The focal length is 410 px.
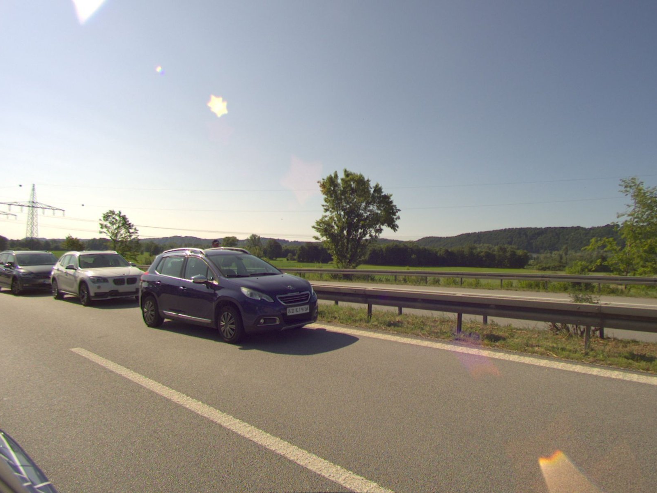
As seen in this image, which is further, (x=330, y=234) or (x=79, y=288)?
(x=330, y=234)

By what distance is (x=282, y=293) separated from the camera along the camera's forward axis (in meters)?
6.65

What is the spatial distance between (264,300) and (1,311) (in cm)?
905

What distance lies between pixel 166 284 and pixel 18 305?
7.93m

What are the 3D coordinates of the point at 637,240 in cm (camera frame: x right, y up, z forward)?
(1511, 26, 1980)

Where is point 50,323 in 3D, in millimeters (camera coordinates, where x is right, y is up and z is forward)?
(-6043, -1631, 8984)

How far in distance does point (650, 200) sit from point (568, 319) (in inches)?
716

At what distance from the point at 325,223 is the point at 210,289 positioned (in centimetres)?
2466

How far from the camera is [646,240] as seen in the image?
19744 millimetres

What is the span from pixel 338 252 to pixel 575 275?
16.2 metres

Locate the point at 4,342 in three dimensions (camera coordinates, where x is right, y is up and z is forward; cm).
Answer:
(-552, -159, 707)

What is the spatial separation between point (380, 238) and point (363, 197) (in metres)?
4.03

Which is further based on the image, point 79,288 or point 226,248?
point 79,288

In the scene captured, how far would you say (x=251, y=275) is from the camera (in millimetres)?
7149

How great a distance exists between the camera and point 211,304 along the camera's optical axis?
6851 millimetres

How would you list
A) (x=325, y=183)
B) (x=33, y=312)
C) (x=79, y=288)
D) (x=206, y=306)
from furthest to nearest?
1. (x=325, y=183)
2. (x=79, y=288)
3. (x=33, y=312)
4. (x=206, y=306)

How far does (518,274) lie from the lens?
18764 mm

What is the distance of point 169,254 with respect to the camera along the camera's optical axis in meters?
8.37

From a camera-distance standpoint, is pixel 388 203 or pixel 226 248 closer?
pixel 226 248

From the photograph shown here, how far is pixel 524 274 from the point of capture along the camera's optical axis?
60.9ft

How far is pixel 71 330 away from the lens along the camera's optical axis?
808 cm

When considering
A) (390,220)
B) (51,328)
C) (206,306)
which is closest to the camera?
(206,306)

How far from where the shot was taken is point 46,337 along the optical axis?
744 cm
